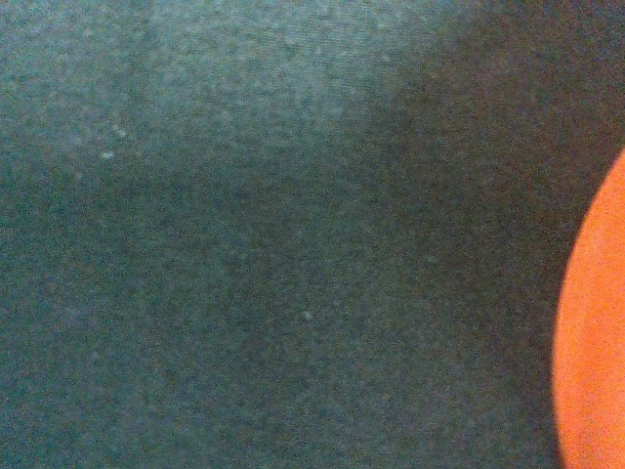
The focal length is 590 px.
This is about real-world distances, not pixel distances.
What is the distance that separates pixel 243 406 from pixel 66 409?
2.5cm

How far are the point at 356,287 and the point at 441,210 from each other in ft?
0.054

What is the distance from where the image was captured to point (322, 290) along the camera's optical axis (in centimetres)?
8.6

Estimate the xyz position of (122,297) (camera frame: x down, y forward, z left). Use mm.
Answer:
(9, 86, 28)

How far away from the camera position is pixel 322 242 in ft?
0.281

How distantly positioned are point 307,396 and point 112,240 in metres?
0.036

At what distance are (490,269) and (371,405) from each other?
26 mm

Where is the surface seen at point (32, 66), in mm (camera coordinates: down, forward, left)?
(-24, 86, 40)

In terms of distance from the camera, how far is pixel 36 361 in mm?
86

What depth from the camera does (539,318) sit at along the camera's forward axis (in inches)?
3.36

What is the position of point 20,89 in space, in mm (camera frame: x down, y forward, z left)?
(-21, 86, 42)

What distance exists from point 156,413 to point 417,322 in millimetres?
40

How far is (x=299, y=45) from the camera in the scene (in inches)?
3.36

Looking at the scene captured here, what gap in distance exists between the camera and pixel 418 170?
0.085 metres

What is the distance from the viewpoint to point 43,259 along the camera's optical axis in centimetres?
8.6

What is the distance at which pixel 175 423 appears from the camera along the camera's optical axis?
8.6cm

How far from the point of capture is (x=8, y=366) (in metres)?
0.086
